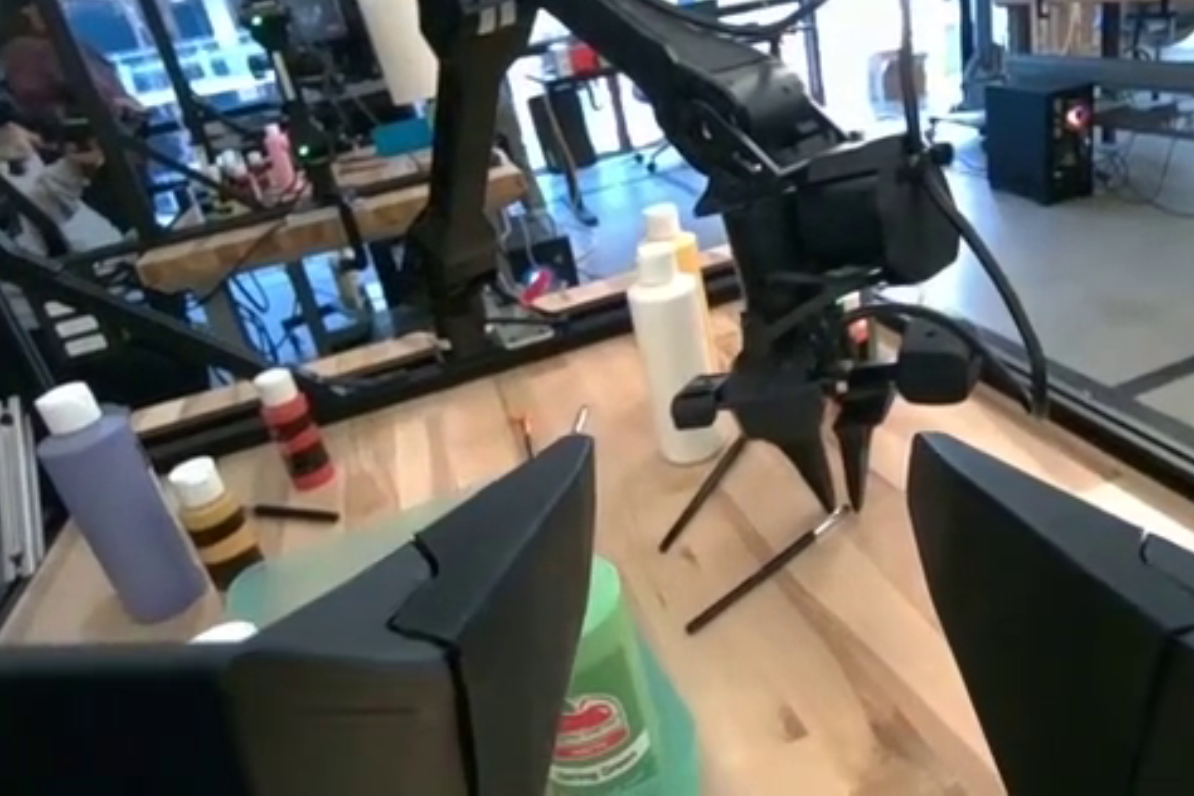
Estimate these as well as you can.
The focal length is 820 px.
[request] Length of the purple bottle? (Unit: cm) Round it.
[reply] The true length of the purple bottle, not its pixel size, is 16 centimetres.
[request] How far away from the viewer does the purple bottle sit? (Unit: cm) Round it.
[reply] Relative to the camera, the purple bottle sits at a depth of 49 centimetres.
